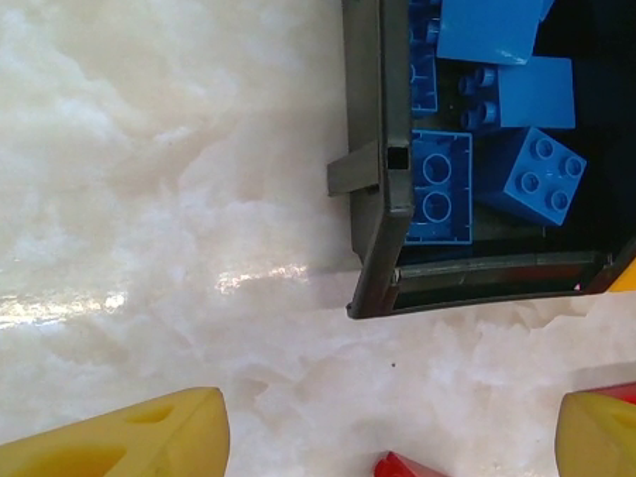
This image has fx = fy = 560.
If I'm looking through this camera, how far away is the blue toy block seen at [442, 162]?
9.1 in
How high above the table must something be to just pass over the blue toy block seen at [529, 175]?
1.8 in
